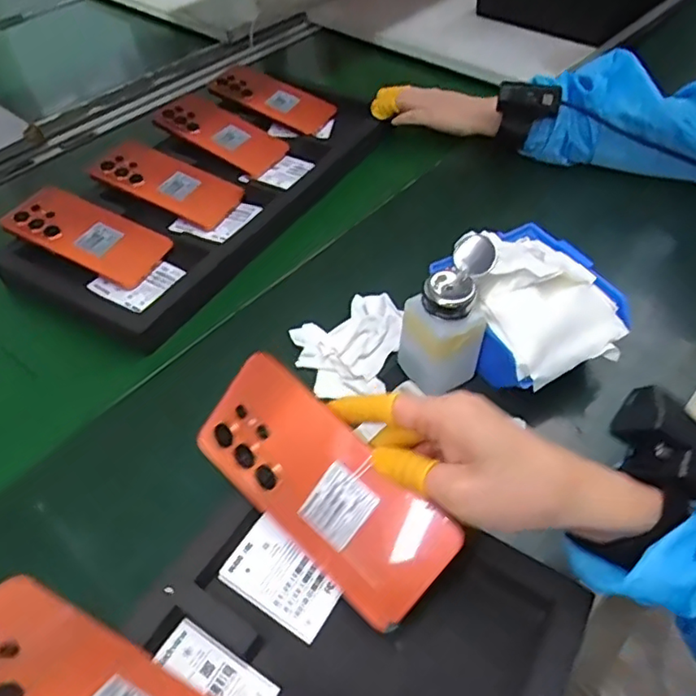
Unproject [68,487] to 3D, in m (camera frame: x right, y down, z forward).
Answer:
(-0.224, 0.112, 0.484)

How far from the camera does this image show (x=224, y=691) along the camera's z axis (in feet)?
1.102

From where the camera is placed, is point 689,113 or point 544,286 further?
point 689,113

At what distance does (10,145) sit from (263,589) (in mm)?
671

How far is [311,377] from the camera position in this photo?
0.527 m

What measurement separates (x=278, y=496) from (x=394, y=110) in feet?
1.750

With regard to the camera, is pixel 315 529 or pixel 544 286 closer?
pixel 315 529

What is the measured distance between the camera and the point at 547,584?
348 mm

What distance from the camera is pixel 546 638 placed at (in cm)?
33.3

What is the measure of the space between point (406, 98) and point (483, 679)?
62.4cm

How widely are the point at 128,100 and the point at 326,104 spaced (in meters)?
0.293

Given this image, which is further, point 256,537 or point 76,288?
point 76,288

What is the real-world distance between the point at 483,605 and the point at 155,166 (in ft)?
1.878

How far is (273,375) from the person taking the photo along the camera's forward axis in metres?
0.377

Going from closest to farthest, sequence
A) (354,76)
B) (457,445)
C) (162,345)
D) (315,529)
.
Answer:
(457,445) → (315,529) → (162,345) → (354,76)

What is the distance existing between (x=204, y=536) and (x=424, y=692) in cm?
16.6

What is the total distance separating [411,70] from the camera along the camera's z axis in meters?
0.868

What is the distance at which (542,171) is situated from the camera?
0.725m

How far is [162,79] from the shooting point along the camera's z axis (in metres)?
0.882

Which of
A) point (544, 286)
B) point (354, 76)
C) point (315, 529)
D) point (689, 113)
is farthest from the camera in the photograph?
point (354, 76)

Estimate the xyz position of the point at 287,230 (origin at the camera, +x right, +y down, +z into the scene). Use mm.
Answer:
(-64, -125, 639)

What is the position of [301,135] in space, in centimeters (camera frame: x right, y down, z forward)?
(-6.0, -27.3, 77.3)

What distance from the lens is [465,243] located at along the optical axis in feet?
1.486
